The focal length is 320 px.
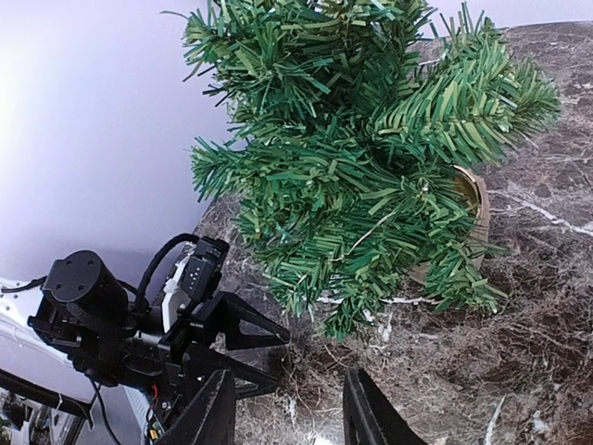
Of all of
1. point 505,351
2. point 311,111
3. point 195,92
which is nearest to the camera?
point 311,111

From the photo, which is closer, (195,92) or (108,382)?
(108,382)

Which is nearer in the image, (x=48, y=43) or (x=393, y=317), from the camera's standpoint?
(x=393, y=317)

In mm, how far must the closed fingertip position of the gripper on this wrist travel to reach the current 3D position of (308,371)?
234

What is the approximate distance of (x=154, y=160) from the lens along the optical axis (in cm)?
62.5

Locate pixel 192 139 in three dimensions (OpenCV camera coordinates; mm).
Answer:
(-215, -188, 676)

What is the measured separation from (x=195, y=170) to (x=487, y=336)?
0.832 feet

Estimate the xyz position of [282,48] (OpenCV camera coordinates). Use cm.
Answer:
(-0.3, -7.3, 12.0)

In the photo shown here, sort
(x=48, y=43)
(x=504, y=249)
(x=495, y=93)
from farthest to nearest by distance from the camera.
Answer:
(x=48, y=43), (x=504, y=249), (x=495, y=93)

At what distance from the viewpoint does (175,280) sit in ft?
0.84

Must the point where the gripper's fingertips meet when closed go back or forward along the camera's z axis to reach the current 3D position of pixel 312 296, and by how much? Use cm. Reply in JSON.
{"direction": "forward", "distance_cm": 10.4}

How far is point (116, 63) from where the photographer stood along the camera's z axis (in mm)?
537

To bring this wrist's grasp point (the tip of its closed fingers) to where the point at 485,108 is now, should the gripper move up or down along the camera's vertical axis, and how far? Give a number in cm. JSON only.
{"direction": "up", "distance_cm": 9.7}

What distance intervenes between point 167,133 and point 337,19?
1.987ft

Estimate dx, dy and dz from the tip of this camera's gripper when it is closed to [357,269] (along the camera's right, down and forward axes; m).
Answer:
(0.033, -0.029, 0.058)

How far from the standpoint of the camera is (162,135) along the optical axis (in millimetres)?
630

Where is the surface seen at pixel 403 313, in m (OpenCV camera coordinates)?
(0.107, 0.084, 0.274)

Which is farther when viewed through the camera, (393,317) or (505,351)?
(393,317)

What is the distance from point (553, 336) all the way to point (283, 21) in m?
0.27

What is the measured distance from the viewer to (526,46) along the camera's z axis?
0.32 meters

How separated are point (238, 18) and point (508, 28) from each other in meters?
0.50

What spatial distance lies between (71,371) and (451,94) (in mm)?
797

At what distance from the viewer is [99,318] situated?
0.777 feet

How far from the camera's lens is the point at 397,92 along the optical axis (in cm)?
14.5

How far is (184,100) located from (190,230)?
0.965 ft

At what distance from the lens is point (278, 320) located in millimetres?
369

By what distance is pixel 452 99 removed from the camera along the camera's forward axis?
0.360 feet
